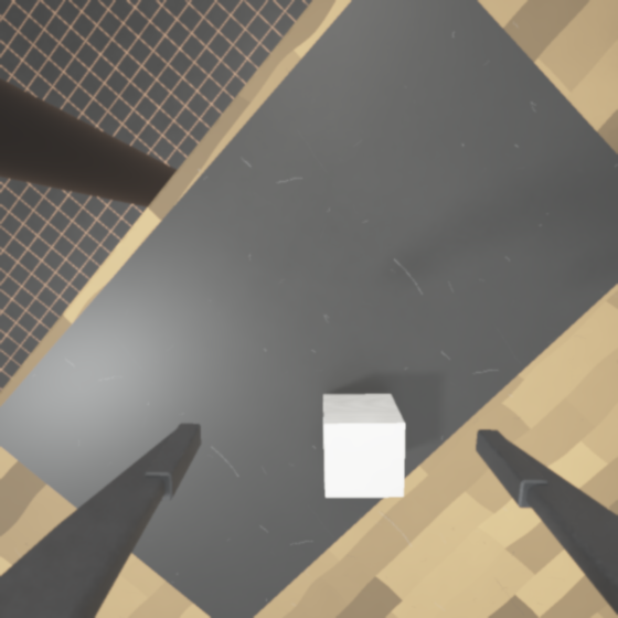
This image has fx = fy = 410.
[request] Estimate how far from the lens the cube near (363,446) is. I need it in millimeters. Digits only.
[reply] 211
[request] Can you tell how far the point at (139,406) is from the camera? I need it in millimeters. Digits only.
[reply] 254
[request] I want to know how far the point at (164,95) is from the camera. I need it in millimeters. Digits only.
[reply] 1080
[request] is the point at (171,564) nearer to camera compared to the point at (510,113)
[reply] No
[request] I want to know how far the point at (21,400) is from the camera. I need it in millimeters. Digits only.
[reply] 254
